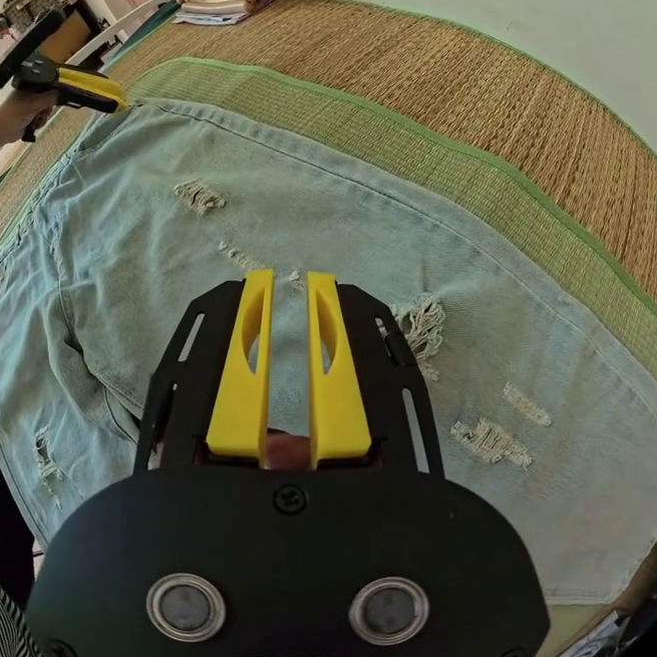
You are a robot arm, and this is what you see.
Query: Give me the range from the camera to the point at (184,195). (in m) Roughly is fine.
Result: 0.23 m
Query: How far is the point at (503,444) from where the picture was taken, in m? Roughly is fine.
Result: 0.17 m
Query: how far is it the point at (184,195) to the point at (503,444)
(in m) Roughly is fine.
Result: 0.34 m
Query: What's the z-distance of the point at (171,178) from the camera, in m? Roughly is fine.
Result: 0.23 m
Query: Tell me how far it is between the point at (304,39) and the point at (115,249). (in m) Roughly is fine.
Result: 0.40 m
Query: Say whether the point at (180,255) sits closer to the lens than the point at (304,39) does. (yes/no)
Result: yes
